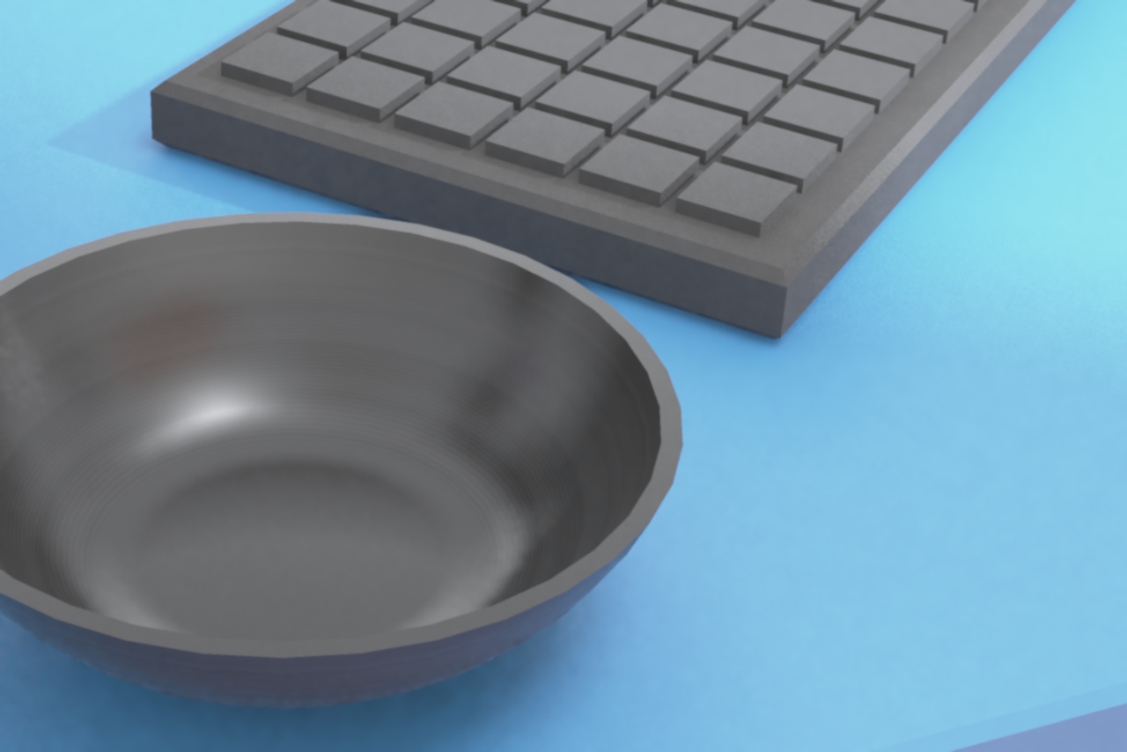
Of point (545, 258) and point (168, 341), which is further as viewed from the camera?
point (545, 258)

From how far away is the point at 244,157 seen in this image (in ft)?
1.42

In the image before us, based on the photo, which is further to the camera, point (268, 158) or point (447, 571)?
point (268, 158)

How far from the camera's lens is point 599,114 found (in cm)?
42.9

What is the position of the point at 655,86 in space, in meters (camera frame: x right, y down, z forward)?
(0.017, -0.055, 0.440)

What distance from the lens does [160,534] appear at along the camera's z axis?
336 mm

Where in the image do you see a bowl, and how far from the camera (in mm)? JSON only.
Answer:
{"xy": [314, 453], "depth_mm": 355}

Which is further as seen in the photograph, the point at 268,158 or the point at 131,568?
the point at 268,158

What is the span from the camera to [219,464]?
35.1 centimetres

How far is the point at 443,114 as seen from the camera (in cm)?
42.5

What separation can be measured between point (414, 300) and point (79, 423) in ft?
0.18

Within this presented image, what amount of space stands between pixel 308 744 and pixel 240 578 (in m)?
0.03

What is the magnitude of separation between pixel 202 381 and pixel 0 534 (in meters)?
0.05

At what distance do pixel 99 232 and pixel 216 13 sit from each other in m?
0.10

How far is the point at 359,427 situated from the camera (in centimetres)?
35.9

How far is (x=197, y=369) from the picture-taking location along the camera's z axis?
358 millimetres

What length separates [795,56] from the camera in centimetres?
45.5

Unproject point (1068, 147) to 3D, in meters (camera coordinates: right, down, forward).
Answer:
(0.101, -0.046, 0.467)
